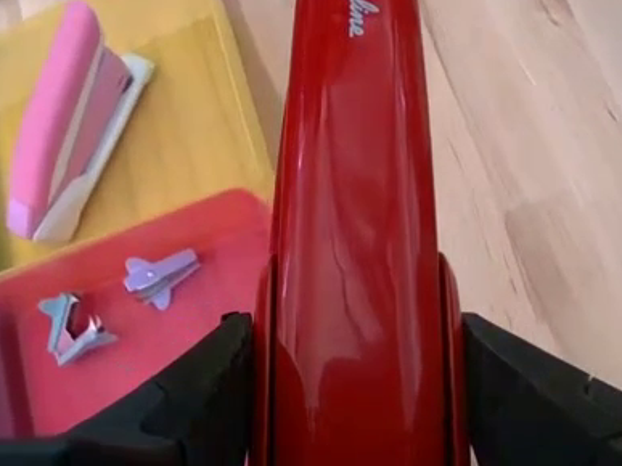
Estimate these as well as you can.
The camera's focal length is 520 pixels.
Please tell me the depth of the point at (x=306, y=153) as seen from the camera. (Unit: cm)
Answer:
around 10.4cm
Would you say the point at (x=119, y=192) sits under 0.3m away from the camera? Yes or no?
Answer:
no
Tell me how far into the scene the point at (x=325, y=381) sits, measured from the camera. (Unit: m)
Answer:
around 0.086m
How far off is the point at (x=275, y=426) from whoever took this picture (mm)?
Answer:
around 86mm
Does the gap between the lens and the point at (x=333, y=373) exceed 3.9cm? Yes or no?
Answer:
yes
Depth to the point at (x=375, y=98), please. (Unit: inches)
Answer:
around 4.3in
